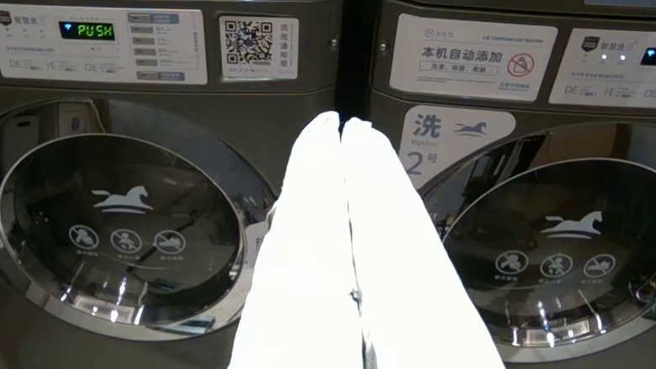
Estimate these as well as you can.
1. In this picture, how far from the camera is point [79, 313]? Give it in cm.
103.8
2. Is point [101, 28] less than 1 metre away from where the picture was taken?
yes
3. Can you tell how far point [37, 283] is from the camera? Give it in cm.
100.0
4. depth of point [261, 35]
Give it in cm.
69.1
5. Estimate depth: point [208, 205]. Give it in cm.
88.5
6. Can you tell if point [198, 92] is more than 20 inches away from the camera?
yes
